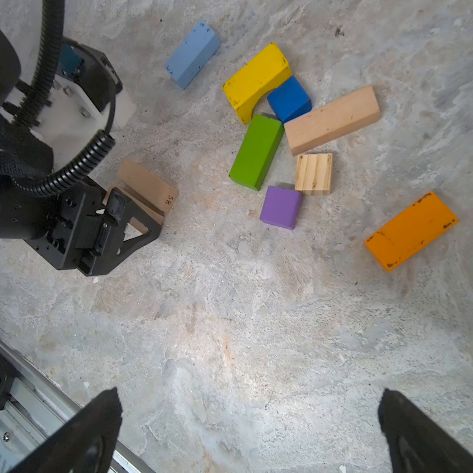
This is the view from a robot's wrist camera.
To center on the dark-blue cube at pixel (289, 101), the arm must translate right.
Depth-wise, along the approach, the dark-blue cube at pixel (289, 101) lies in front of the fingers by 20.9 cm.
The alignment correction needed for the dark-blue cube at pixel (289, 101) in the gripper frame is 4.0 cm to the right and 9.7 cm up.
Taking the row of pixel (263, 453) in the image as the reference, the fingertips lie above it.
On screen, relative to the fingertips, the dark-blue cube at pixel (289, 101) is higher.
